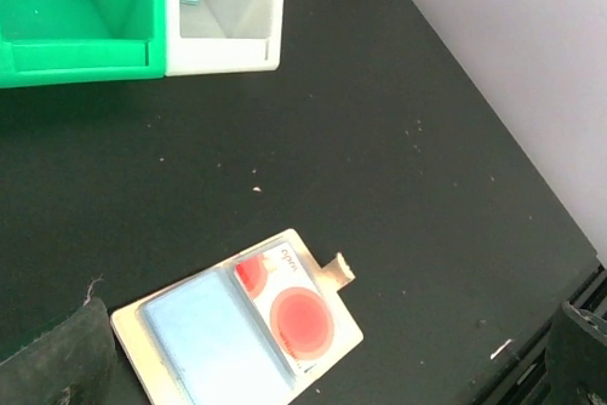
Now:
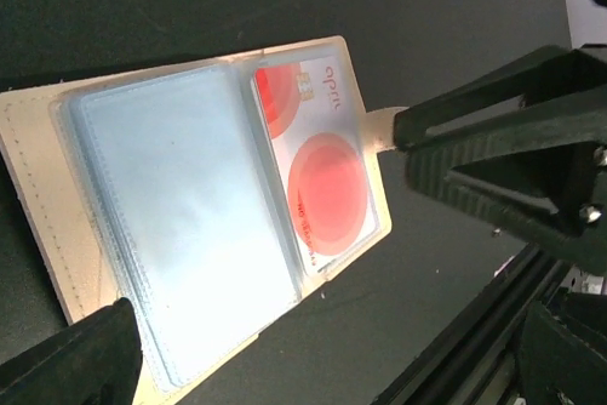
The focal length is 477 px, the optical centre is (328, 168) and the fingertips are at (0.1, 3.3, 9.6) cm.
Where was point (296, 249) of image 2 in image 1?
[285, 361]
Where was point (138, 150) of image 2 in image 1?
[178, 323]
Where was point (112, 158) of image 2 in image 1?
[165, 330]
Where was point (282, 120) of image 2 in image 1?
[258, 287]
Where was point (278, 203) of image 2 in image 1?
[266, 335]
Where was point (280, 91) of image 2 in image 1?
[253, 272]
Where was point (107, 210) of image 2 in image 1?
[168, 356]
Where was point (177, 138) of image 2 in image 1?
[198, 312]
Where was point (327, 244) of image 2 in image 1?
[308, 353]
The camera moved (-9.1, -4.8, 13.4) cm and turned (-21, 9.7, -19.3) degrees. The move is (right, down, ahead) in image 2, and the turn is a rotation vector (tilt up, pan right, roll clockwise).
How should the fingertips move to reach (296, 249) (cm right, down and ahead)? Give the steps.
Same point in image 1: (285, 361)
Lens distortion: small
Without the rotation = (285, 361) rotated by (21, -9.7, 19.3) degrees = (176, 146)
Disparity in x = 176 − 296 = -120 px
Pixels from centre = 176 − 328 = -152 px
Depth = (focal length × move right − pixels from centre × move ahead) / disparity = (477 × (-9.1) − (-152) × 13.4) / (-120) = (-4340.7 − (-2036.8)) / (-120) = -2303.9 / (-120) = 19.2 cm
Right of the camera = (x − centre x) × depth / focal length = (296 − 328) × 19.2 / 477 = -1.3 cm
Down from the camera = (y − centre y) × depth / focal length = (249 − 168) × 19.2 / 477 = 3.3 cm
From the fingertips = (right, down, depth) − fingertips = (-1.3, 3.3, 19.2) − (0.1, 3.3, 9.6) = (-1.4, 0.0, 9.6) cm
Between the fingers? no
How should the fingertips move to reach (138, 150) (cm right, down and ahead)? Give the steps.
Same point in image 1: (178, 323)
Lens distortion: small
Without the rotation = (178, 323) rotated by (21, -9.7, 19.3) degrees = (74, 76)
Disparity in y = 76 − 150 = -74 px
Pixels from centre = 76 − 168 = -92 px
Depth = (focal length × move down − pixels from centre × move ahead) / disparity = (477 × (-4.8) − (-92) × 13.4) / (-74) = (-2289.6 − (-1232.8)) / (-74) = -1056.8 / (-74) = 14.3 cm
Right of the camera = (x − centre x) × depth / focal length = (138 − 328) × 14.3 / 477 = -5.7 cm
Down from the camera = (y − centre y) × depth / focal length = (150 − 168) × 14.3 / 477 = -0.5 cm
From the fingertips = (right, down, depth) − fingertips = (-5.7, -0.5, 14.3) − (0.1, 3.3, 9.6) = (-5.8, -3.8, 4.7) cm
Between the fingers? no
